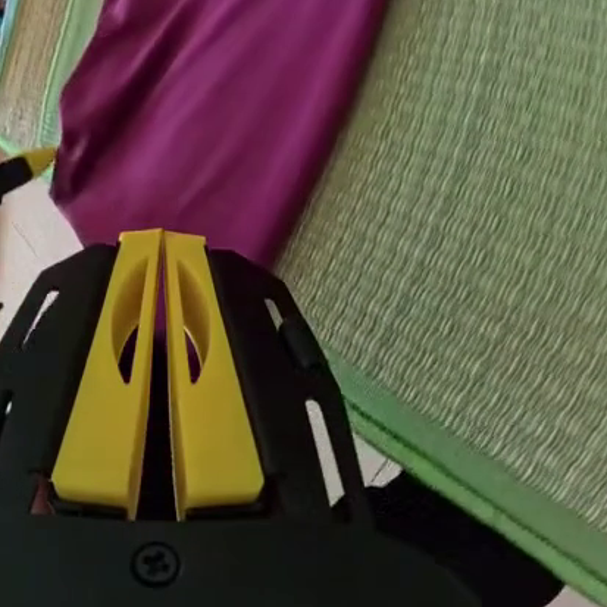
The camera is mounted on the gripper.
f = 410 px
- What's the camera depth reading for the spot at column 350, row 197, in mm?
- Approx. 210 millimeters
- Could you estimate how far the spot at column 443, row 272 is from the camera, in mm?
- Approx. 185 millimeters
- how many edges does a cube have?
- A cube has 12 edges.
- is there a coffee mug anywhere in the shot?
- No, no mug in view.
- How far is the point near column 249, row 28 away from the spot at column 97, row 140, in mm?
- Approx. 167 millimeters
- how far is it the spot at column 225, row 121 to the spot at column 350, row 197
Report lengths in mm.
- Approx. 99 millimeters
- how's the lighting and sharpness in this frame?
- The lighting is fairly even and the scene is clear enough to make out, though the picture looks a bit soft.
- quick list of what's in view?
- A black and yellow gripper, a second yellow tip at the left edge, a shiny purple cloth, and woven green matting with a green border on a pale floor.
